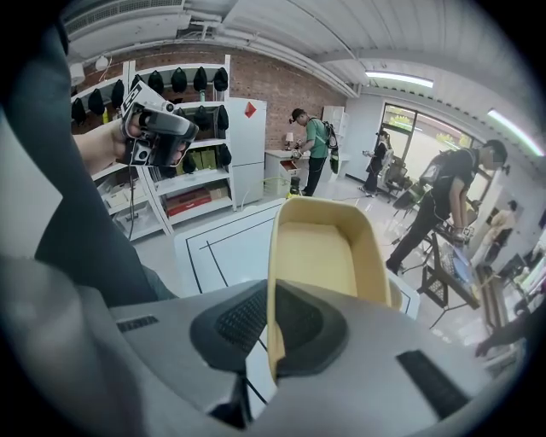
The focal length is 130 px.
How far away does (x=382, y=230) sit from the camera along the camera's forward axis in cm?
181.5

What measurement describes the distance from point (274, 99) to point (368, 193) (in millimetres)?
3120

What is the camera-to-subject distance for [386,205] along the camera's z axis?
250.9 centimetres

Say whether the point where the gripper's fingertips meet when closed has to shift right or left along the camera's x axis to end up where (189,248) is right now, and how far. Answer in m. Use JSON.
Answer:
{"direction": "left", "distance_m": 0.295}

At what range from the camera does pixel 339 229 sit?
14.6 cm

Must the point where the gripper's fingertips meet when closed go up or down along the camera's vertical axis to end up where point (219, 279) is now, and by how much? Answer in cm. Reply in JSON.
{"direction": "down", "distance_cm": 13.3}

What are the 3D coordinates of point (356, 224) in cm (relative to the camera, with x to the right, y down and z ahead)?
(9.9, 0.8, 13.6)

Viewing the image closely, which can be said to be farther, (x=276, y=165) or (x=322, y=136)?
(x=276, y=165)

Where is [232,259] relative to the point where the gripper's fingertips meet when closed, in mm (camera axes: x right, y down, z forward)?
(-124, 89, 299)

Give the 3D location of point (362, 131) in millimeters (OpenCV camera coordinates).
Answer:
(2617, -2473, 2887)

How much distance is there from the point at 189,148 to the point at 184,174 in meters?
0.463

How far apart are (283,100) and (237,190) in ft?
6.541

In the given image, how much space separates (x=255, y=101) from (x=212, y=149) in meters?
0.834

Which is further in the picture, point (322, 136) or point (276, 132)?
point (276, 132)

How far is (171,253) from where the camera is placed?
4.175ft

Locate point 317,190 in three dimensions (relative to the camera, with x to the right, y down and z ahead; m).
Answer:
(1.008, -0.578, 2.716)

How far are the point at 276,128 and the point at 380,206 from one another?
9.265 feet

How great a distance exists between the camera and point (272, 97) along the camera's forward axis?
6.035 ft

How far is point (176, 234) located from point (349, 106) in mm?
5186

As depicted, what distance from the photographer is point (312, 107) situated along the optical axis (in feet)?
7.836

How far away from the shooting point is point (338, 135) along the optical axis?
9.342 feet

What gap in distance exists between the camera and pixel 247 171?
177.6 centimetres

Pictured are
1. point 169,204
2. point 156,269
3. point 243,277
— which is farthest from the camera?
point 169,204

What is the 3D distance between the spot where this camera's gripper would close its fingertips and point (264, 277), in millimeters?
289

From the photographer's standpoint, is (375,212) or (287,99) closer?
(287,99)

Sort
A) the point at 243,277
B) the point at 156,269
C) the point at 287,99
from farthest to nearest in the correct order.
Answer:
the point at 287,99
the point at 156,269
the point at 243,277
